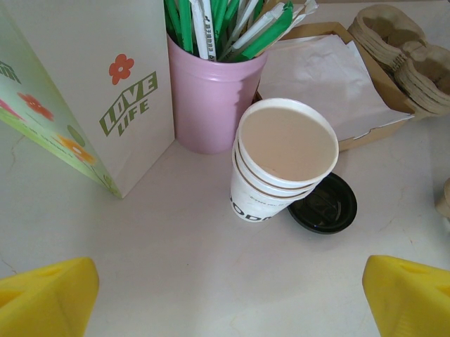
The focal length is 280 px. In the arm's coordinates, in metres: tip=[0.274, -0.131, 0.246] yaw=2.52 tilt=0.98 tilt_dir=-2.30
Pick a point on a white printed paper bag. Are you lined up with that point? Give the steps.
White printed paper bag: pixel (91, 84)
Where the gripper would land if it went straight down: (196, 309)
Gap right in the image ≈ -0.090 m
Gap up in the image ≈ 0.134 m
Image right, in the arm's axes = (cos(yaw), sin(yaw)) = (cos(2.52), sin(2.52)) = (-0.813, 0.582)
Image up, in the arm's axes = (-sin(yaw), cos(yaw)) = (-0.582, -0.813)
Move = gap right * image right + gap up * image up = -0.090 * (-0.813, 0.582) + 0.134 * (-0.582, -0.813) = (-0.005, -0.161) m
New position = tip + move = (0.274, -0.131) + (-0.005, -0.161) = (0.269, -0.292) m
Distance to move = sqrt((-0.005)^2 + (-0.161)^2) = 0.161 m
Lined up (within 0.02 m)? 0.161 >= 0.02, so no
